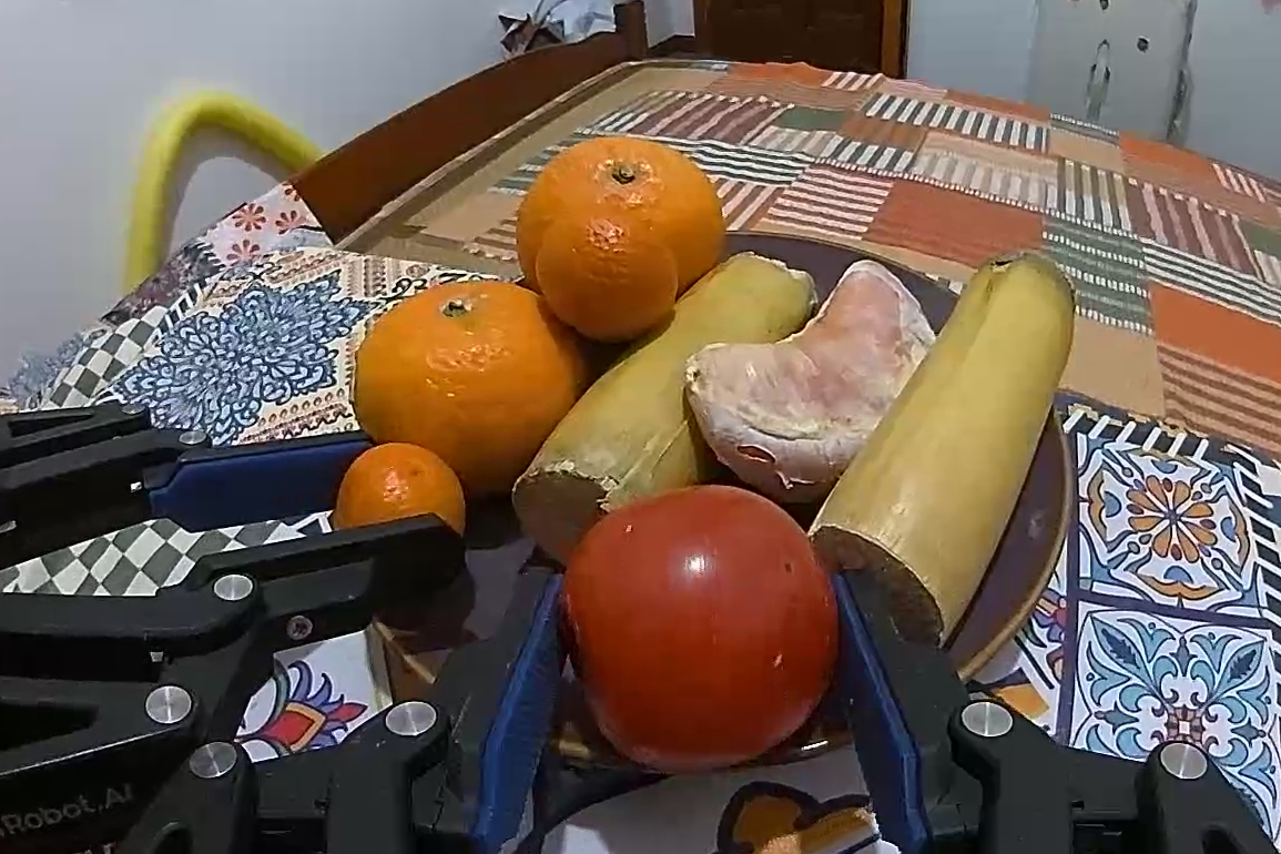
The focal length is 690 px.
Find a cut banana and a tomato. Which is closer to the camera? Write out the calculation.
Cut banana: at (946, 443), depth ~ 13.0 cm
Tomato: at (702, 626), depth ~ 9.7 cm
Depths: 9.7 < 13.0
Answer: tomato
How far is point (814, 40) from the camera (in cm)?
232.1
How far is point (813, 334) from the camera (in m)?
0.18
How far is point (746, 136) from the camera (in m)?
0.88
